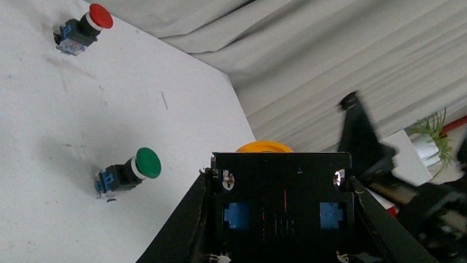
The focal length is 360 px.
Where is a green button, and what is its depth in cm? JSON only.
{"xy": [148, 165], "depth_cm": 40.2}
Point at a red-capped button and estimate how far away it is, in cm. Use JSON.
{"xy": [100, 16], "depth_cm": 47.0}
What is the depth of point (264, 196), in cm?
8.6
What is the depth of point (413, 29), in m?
0.994
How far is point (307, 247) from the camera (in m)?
0.083
